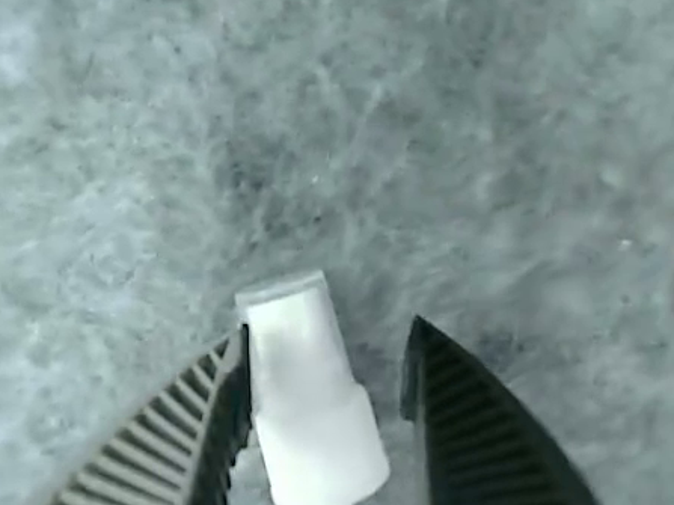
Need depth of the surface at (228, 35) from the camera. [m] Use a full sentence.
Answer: Along the camera's viewing axis, the surface at (228, 35) is 0.127 meters out.
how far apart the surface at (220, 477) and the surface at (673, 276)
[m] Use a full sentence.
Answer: A straight line from the surface at (220, 477) to the surface at (673, 276) would be 0.100 meters long.
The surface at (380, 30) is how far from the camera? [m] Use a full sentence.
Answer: The camera is separated from the surface at (380, 30) by 0.129 meters.
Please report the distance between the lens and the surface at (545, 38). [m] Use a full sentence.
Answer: The distance from the camera to the surface at (545, 38) comes out to 0.130 meters.
